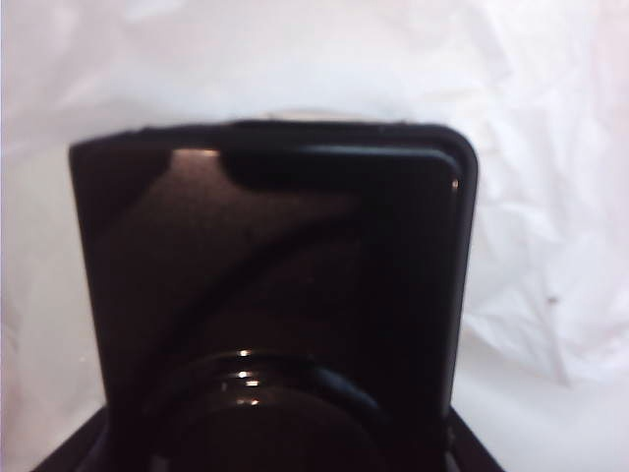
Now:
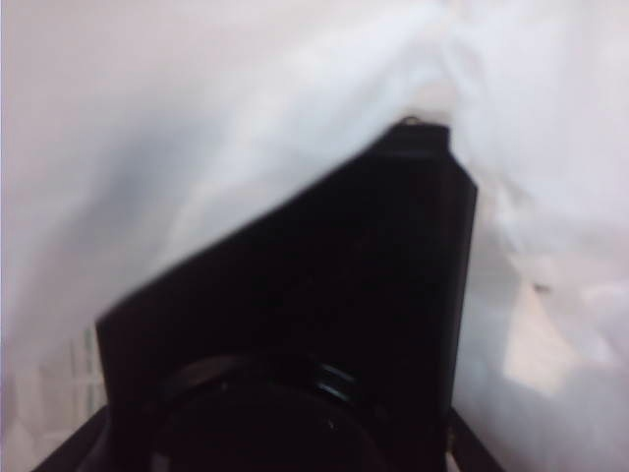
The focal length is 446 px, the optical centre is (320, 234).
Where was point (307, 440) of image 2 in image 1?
moved
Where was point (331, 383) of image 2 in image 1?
moved
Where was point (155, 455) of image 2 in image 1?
on the gripper
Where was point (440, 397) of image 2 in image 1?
on the gripper
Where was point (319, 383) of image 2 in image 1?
moved
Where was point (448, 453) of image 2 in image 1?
on the gripper
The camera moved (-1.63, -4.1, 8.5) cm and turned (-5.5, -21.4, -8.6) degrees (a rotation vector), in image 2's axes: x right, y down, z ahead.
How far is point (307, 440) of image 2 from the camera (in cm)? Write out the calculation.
In image 1: it moved, so can't triangulate
Estimated depth ≈ 8.4 cm
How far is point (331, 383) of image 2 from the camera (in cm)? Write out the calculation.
In image 1: it moved, so can't triangulate
Estimated depth ≈ 8.4 cm
